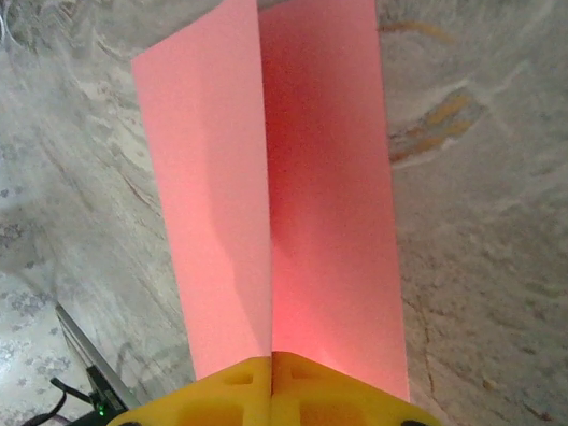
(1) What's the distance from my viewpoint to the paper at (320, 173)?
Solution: 85mm
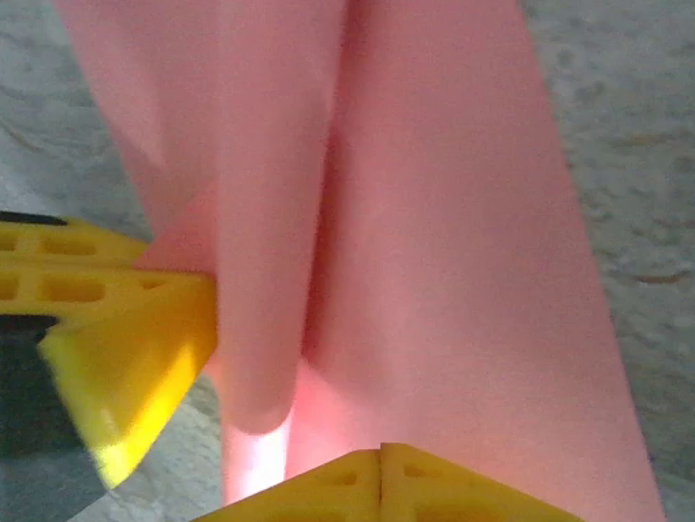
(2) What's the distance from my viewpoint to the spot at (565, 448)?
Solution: 76mm
